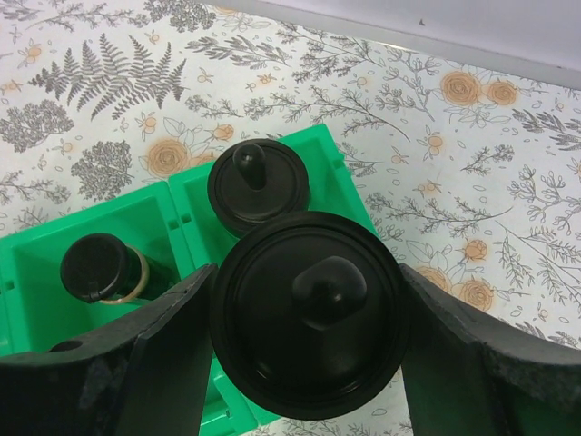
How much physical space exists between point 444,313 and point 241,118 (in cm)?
32.5

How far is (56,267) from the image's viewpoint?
0.989 feet

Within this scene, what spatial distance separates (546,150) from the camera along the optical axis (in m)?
0.35

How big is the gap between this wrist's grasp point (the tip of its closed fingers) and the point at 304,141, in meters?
0.15

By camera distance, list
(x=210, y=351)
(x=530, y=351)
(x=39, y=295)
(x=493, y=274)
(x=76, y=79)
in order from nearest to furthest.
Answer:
(x=530, y=351)
(x=210, y=351)
(x=39, y=295)
(x=493, y=274)
(x=76, y=79)

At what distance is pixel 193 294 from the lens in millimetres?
110

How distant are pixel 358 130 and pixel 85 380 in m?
0.34

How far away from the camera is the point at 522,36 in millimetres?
375

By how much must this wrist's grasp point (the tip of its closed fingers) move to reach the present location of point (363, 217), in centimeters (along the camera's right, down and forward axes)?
(4.3, -2.0, 11.4)

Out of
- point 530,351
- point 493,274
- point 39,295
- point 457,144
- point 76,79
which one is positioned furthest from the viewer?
point 76,79

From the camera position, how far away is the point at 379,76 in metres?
0.39

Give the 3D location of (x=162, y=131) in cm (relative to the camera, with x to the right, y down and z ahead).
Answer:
(-12.2, -8.3, 38.1)

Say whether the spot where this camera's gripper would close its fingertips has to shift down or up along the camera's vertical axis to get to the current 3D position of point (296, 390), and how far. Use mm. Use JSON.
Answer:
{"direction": "down", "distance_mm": 30}

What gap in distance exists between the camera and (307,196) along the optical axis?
0.790 ft

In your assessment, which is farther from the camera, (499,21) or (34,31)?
(34,31)

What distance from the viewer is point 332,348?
111mm

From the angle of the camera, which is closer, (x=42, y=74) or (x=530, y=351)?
(x=530, y=351)

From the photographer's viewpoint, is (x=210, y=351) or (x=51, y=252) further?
(x=51, y=252)

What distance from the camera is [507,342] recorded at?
7.0cm

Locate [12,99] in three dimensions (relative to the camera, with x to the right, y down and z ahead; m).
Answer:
(-0.276, -0.118, 0.400)

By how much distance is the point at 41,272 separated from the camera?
0.29 metres

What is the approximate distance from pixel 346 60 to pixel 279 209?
0.23m

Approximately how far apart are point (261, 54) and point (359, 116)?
121mm

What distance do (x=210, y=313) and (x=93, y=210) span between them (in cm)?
19.5

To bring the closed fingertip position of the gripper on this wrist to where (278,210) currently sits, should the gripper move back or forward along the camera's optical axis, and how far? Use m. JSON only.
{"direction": "forward", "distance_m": 0.085}

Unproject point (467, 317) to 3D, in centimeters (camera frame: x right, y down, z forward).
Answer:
(4.1, 2.3, 8.8)

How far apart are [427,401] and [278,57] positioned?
14.56 inches
